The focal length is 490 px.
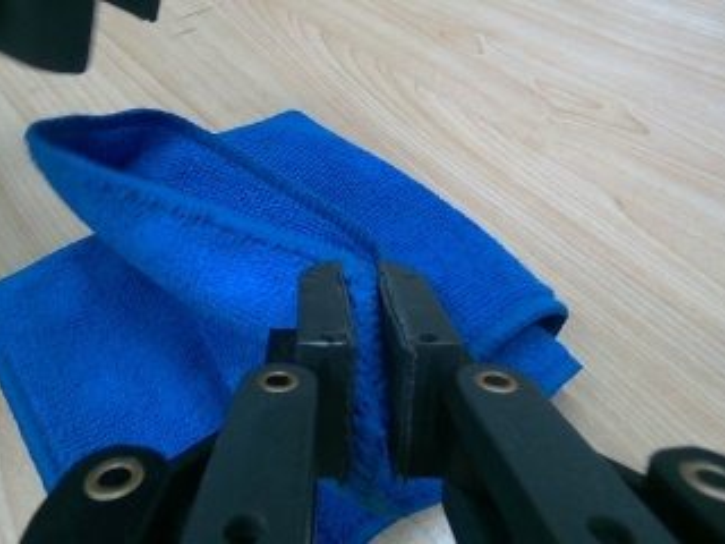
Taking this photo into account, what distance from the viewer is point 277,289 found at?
0.103 meters

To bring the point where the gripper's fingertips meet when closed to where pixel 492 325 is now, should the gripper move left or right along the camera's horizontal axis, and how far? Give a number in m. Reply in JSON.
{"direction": "right", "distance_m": 0.035}

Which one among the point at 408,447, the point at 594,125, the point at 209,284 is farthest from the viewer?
the point at 594,125

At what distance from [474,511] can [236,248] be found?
70 mm

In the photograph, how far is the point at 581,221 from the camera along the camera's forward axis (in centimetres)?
20.7

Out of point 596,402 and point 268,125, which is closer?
point 596,402

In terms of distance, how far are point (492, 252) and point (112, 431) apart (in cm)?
12.4

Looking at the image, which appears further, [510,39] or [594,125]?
[510,39]

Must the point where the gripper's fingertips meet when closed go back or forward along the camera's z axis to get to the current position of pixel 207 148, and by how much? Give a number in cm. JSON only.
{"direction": "forward", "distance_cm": 2.0}

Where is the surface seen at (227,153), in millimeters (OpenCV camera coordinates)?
(-37, -32, 130)

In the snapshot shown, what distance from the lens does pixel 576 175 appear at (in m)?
0.223

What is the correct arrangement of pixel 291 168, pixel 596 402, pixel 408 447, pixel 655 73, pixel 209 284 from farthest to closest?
pixel 655 73, pixel 291 168, pixel 596 402, pixel 209 284, pixel 408 447

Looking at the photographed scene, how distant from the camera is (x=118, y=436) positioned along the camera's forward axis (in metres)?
0.124

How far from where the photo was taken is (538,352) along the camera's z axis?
138 mm

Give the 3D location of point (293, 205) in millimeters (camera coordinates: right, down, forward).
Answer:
(-18, -17, 126)

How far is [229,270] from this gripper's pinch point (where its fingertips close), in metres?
0.028

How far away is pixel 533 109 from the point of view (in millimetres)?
254

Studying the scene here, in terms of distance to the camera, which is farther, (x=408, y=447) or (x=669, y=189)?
(x=669, y=189)

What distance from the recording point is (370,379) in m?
0.088

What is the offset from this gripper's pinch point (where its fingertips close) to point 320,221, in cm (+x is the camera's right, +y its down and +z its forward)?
(-0.8, -1.9, 1.3)

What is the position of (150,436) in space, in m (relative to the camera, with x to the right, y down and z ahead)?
(-0.056, 0.043, 0.125)

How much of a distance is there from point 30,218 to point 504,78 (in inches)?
9.73

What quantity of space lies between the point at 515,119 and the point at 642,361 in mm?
132

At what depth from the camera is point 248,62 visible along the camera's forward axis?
287mm

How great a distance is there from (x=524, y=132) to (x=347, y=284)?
17.6cm

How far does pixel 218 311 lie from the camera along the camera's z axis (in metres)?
0.105

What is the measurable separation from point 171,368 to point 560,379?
110 millimetres
